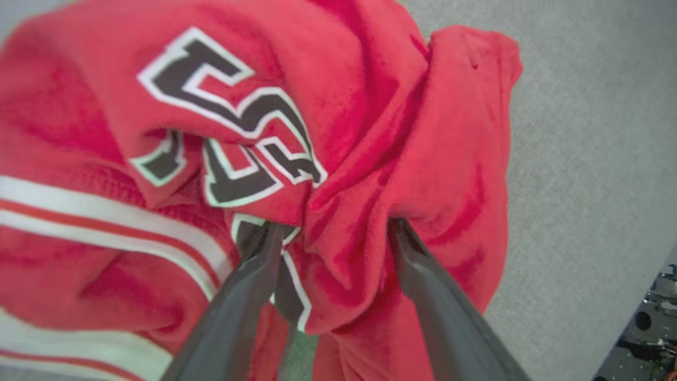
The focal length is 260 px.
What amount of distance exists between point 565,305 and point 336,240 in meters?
0.14

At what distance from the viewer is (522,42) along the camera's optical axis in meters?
0.17

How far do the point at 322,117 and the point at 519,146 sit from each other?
0.13 meters

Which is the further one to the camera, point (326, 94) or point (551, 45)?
point (551, 45)

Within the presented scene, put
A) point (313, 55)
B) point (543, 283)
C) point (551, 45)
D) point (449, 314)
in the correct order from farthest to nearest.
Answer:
point (551, 45), point (543, 283), point (313, 55), point (449, 314)

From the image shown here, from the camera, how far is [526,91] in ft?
0.52

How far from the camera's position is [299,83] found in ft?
0.28

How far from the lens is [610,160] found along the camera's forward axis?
0.510 feet

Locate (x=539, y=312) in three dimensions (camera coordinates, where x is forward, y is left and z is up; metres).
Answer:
(0.134, -0.107, -0.070)

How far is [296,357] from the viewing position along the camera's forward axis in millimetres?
119

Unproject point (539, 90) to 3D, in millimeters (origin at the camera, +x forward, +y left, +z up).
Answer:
(160, -126, 58)

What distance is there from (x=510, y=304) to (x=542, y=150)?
0.298 feet

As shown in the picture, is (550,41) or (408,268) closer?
(408,268)

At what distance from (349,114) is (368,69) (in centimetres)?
1.9

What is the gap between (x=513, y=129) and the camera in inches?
5.98

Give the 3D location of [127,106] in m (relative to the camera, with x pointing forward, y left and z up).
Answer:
(0.071, 0.060, 0.022)

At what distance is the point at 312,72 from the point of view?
8.7 cm

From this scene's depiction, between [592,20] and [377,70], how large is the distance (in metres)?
0.21

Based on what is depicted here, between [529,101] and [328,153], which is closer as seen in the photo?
[328,153]

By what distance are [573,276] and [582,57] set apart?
0.15 m

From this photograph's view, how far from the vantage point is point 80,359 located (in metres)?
0.09

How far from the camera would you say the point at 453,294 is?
2.49 inches

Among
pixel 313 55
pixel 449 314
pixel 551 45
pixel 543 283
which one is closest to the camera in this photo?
pixel 449 314
